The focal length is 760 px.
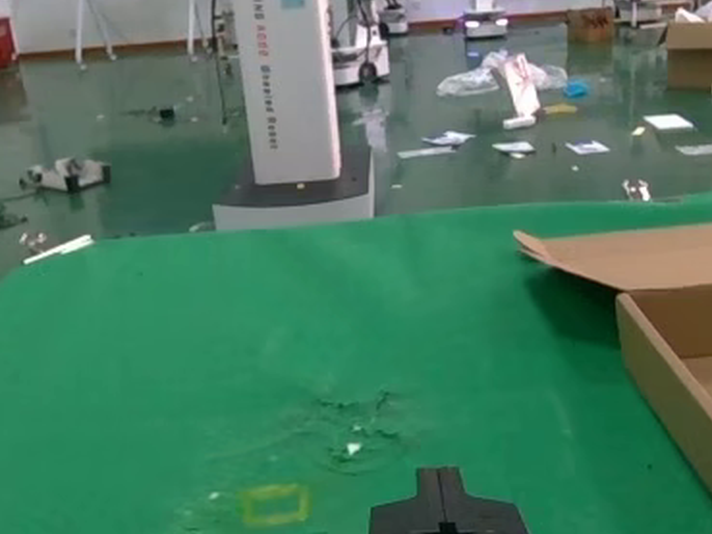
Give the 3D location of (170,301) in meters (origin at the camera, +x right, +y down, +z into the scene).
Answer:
(-0.161, 0.030, 0.671)

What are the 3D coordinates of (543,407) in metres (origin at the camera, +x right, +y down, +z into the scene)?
(0.118, 0.089, 0.482)

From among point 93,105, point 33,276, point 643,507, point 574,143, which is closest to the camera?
point 643,507

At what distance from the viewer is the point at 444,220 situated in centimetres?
78.0

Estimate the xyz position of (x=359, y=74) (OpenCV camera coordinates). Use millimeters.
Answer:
(25, -1229, 4756)

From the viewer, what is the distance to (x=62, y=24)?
631.4 cm

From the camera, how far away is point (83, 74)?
5944mm

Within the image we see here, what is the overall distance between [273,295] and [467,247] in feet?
0.628

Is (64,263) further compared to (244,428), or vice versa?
(64,263)

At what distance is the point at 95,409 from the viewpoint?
0.530m

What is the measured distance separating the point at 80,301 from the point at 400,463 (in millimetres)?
369

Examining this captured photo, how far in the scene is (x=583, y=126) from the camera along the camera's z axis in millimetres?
3642

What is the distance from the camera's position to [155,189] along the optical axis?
11.557ft

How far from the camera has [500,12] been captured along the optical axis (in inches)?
234.03

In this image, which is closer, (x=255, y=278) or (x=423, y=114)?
(x=255, y=278)

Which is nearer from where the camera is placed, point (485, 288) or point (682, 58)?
point (485, 288)

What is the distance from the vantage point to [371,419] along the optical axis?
49.0cm

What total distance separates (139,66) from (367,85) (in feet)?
7.597

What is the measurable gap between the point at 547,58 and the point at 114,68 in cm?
340.5

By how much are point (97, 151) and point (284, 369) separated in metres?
3.880

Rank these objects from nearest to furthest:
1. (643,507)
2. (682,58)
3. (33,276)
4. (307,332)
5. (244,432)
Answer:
(643,507) < (244,432) < (307,332) < (33,276) < (682,58)

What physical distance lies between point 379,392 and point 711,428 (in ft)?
0.710

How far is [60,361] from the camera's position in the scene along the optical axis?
594 mm
